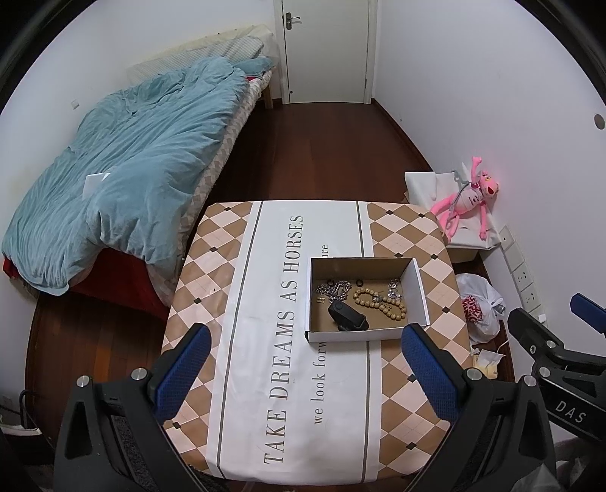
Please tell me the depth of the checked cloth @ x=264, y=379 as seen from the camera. 328 millimetres
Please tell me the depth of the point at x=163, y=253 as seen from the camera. 429 millimetres
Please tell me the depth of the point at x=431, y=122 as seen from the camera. 1082 millimetres
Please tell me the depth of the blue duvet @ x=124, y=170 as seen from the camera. 407 millimetres
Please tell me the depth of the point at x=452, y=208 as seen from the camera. 809 millimetres
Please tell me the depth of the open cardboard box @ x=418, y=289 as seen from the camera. 331 millimetres
